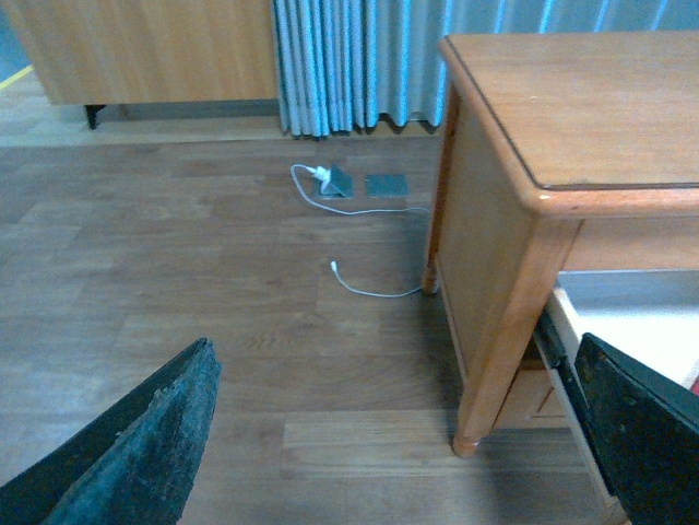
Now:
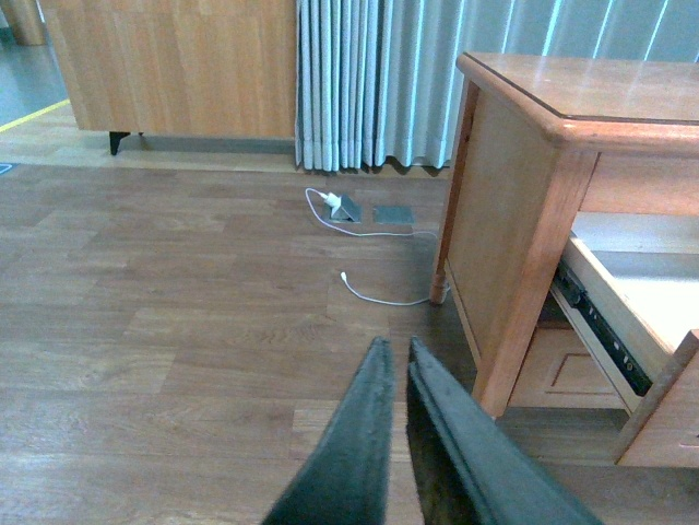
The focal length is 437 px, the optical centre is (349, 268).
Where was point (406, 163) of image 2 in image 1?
[400, 122]
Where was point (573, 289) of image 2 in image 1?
[553, 350]
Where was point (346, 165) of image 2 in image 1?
[336, 128]
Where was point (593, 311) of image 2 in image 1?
[572, 380]
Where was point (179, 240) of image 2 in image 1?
[165, 231]
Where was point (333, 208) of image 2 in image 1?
[323, 182]
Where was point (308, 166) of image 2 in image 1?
[296, 132]
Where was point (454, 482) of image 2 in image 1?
on the gripper
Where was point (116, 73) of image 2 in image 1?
[80, 42]
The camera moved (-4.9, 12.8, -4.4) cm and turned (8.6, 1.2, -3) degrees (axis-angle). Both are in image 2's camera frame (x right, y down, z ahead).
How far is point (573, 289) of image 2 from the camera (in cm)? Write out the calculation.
In image 1: (553, 350)
Lens distortion: small
Corrected for the turn = (553, 350) rotated by (-8.6, -1.2, 3) degrees = (544, 430)
Parallax in y = 430 - 289 = 141 px
Pixels from centre = 430 - 268 = 162 px
Depth = (focal length * move down - pixels from centre * move ahead) / parallax = (437 * 12.8 - 162 * (-4.4)) / 141 = (5593.6 - (-712.8)) / 141 = 6306.4 / 141 = 44.7 cm
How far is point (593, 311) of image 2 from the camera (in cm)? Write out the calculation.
In image 1: (572, 380)
Lens distortion: small
Corrected for the turn = (572, 380) rotated by (-8.6, -1.2, 3) degrees = (564, 464)
Parallax in y = 464 - 311 = 153 px
Pixels from centre = 464 - 268 = 196 px
Depth = (focal length * move down - pixels from centre * move ahead) / parallax = (437 * 12.8 - 196 * (-4.4)) / 153 = (5593.6 - (-862.4)) / 153 = 6456 / 153 = 42.2 cm
